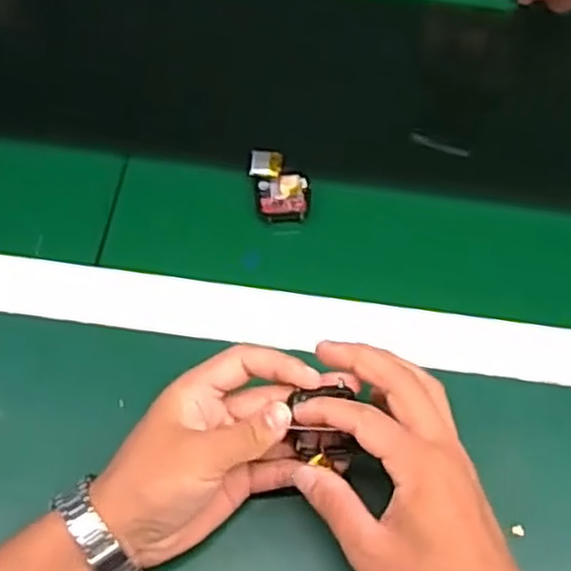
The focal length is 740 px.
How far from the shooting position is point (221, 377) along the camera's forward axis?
0.390 m

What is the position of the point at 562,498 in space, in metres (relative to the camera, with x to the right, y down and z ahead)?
(0.167, 0.129, 0.427)

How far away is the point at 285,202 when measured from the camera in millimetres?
529

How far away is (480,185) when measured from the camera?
113.5cm

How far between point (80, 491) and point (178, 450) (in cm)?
5.8

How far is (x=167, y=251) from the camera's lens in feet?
1.715

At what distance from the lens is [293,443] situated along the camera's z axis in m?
0.397

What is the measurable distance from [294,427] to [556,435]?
17.4 cm

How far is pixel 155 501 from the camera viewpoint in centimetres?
35.3

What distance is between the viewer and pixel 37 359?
19.16 inches

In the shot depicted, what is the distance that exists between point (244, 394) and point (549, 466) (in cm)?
19.5

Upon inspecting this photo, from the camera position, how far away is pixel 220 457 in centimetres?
36.0

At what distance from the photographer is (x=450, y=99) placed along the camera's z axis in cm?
111.3

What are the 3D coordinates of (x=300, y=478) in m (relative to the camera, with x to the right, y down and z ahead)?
(0.008, 0.100, 0.372)

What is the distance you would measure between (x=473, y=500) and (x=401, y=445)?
43mm

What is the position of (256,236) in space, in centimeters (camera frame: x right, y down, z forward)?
(-1.9, -3.1, 52.5)
